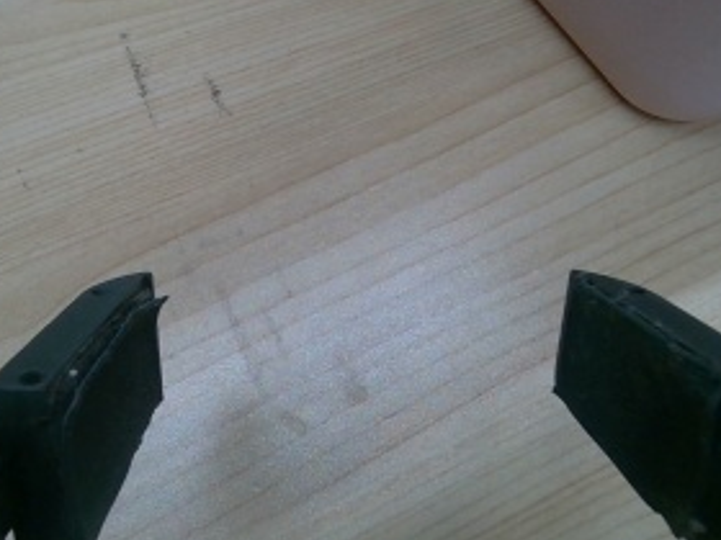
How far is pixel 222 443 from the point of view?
5.24 inches

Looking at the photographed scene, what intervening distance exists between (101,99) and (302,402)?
0.116 metres

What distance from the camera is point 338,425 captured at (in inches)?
5.36

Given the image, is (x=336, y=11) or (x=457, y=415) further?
(x=336, y=11)

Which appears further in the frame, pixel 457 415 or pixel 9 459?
pixel 457 415

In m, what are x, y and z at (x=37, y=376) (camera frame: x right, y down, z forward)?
(-0.039, 0.013, 0.064)

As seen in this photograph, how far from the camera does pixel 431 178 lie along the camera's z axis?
16.4cm

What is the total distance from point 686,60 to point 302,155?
0.109 m

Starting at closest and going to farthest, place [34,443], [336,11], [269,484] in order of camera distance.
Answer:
[34,443] → [269,484] → [336,11]

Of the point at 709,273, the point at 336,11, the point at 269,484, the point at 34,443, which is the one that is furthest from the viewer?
the point at 336,11

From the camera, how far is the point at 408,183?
6.41 inches

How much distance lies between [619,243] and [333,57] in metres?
0.101

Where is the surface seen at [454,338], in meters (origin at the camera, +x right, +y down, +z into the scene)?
(0.023, 0.017, 0.146)

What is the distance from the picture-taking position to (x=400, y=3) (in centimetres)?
18.9

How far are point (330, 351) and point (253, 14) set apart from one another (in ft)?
0.391

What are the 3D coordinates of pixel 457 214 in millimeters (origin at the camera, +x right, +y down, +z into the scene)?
(26, -15, 159)

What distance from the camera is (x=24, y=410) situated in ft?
0.198

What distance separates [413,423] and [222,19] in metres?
0.144

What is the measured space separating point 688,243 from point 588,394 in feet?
0.280

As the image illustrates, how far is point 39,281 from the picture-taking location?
0.147m

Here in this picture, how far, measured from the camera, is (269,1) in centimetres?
18.9

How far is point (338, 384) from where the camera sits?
14.0cm

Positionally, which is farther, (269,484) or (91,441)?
(269,484)
